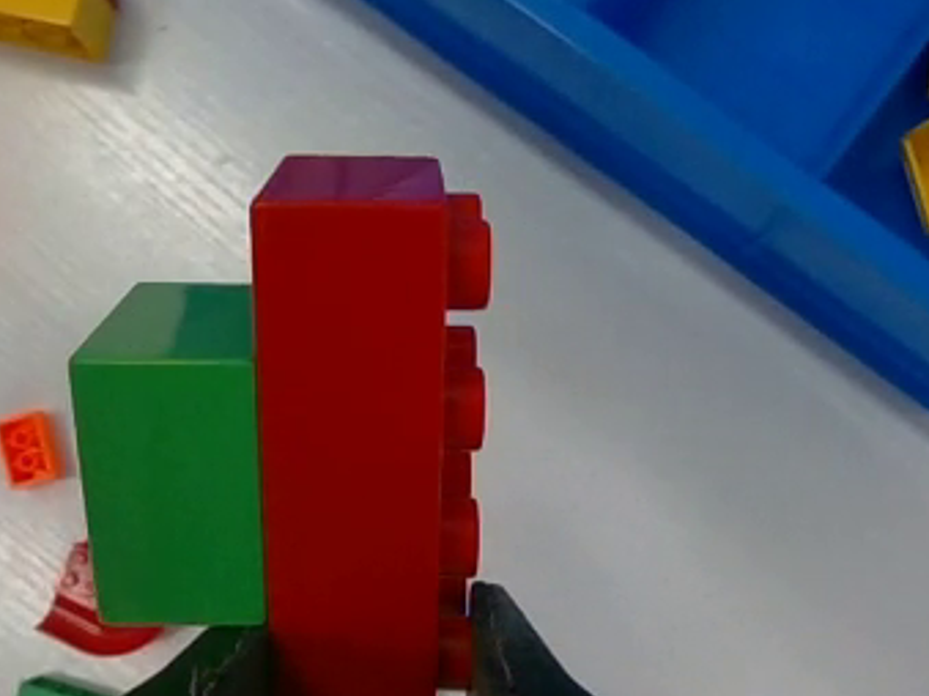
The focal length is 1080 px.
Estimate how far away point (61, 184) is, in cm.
37.5
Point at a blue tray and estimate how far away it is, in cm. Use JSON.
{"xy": [615, 138], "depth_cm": 34.4}
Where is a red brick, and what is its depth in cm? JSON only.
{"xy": [357, 456], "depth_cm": 11.2}
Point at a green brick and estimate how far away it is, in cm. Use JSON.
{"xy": [174, 456], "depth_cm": 11.2}
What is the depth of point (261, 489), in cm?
11.4
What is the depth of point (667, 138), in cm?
31.1
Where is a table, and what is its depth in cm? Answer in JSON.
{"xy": [837, 645], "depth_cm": 35.8}
